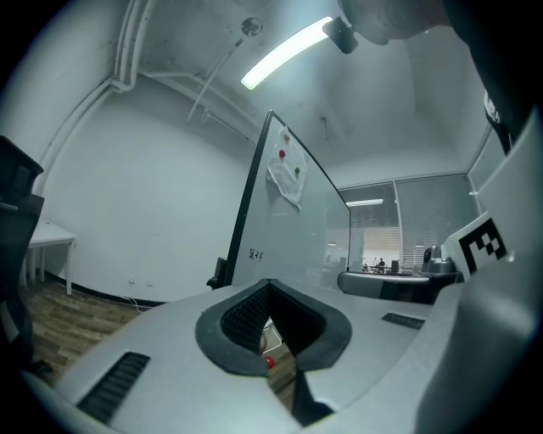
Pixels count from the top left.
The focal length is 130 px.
Operator: Find a whiteboard. Give the pixel, then the depth in meters. Answer in JSON.
Robot: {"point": [297, 237], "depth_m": 0.48}
Operator: Which has the lower depth value, point [175, 181] or point [320, 204]? Answer in JSON.
Robot: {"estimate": "point [320, 204]"}
Operator: distance camera point [332, 147]
(Unit: meters) Answer in JSON.
Robot: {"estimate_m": 2.31}
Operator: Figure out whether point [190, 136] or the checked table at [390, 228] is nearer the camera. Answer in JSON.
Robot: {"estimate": null}
